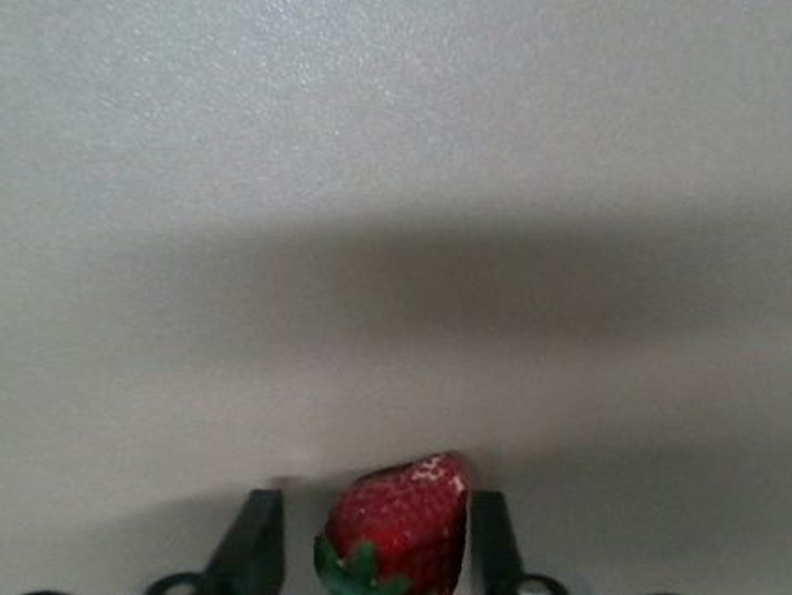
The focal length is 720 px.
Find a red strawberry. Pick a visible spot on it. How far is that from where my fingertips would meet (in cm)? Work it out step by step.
Where the fingertips would meet: pixel (374, 532), depth ≈ 16.4 cm
Red strawberry: pixel (396, 531), depth ≈ 13.9 cm
Forward = object depth - fingertip depth = 13.9 - 16.4 = -2.5 cm
Right of the fingertips ≈ 0.6 cm
Down from the fingertips ≈ -1.0 cm
Distance = sqrt(forward^2 + right^2 + down^2) = sqrt((-2.5)^2 + 0.6^2 + (-1.0)^2) = 2.8 cm
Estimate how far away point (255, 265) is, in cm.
15.3
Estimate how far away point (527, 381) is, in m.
0.16
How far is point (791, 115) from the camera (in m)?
0.15
